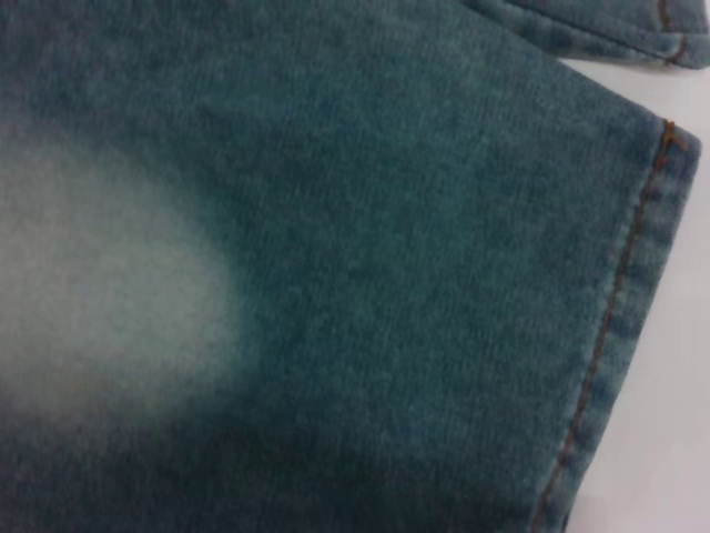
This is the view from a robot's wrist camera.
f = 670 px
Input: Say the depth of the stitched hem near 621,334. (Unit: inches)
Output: Around 8.7 inches.
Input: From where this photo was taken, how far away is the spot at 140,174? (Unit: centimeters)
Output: It's 22.6 centimeters away.
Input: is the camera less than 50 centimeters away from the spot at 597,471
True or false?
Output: true
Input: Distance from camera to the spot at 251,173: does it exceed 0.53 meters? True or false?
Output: false
